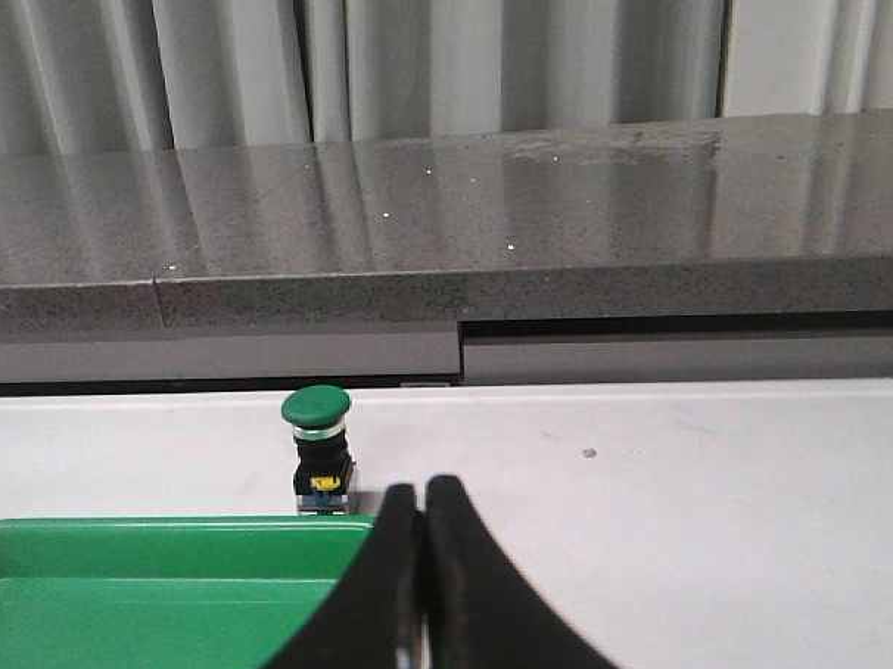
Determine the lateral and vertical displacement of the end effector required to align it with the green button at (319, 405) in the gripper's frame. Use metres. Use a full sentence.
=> In the end effector's frame, pointing the fingers straight at the green button at (319, 405) calls for a shift of 0.058 metres left and 0.104 metres down.
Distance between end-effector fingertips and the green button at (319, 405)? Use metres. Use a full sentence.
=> From the end effector fingertips to the green button at (319, 405) it is 0.286 metres.
